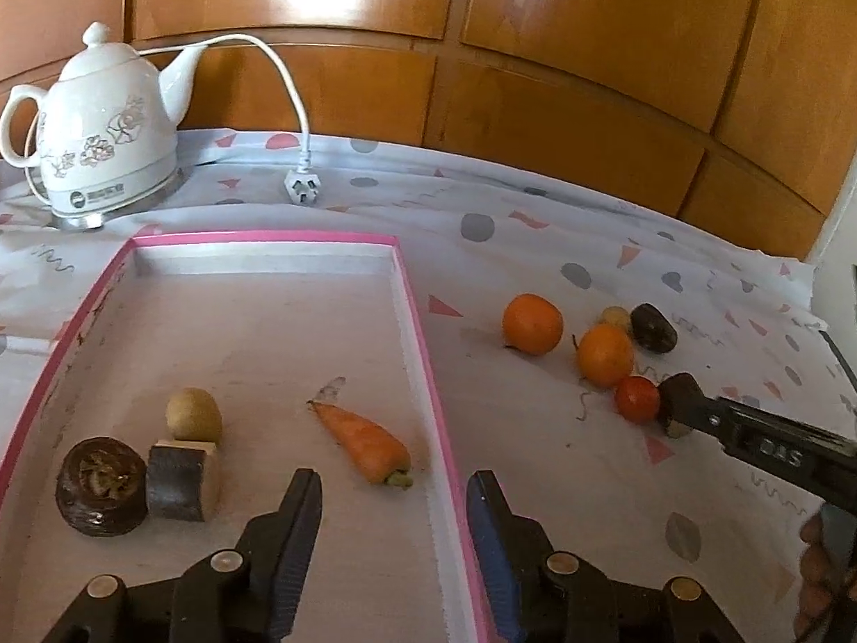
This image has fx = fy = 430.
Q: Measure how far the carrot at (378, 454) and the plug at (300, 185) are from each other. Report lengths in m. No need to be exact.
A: 0.28
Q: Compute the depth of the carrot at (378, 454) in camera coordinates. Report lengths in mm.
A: 170
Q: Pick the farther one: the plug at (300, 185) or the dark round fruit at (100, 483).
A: plug
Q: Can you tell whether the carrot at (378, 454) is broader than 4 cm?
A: no
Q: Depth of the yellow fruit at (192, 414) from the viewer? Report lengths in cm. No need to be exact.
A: 17
